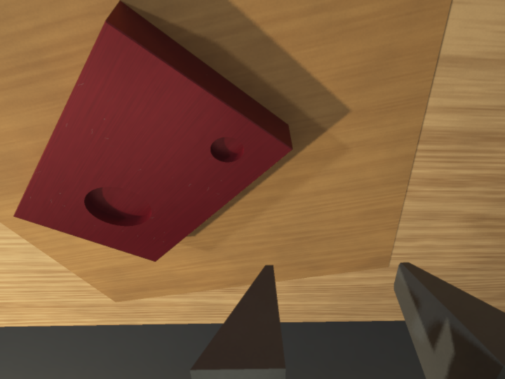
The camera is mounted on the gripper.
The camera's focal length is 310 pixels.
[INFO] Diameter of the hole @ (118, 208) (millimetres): 40
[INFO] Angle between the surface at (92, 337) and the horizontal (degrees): 90
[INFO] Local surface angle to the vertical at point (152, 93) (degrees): 90
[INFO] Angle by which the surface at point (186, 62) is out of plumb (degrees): 0
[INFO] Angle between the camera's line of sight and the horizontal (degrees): 41
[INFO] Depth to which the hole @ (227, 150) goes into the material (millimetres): 5
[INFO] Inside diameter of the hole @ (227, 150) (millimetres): 18
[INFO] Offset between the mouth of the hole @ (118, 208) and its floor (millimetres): 7
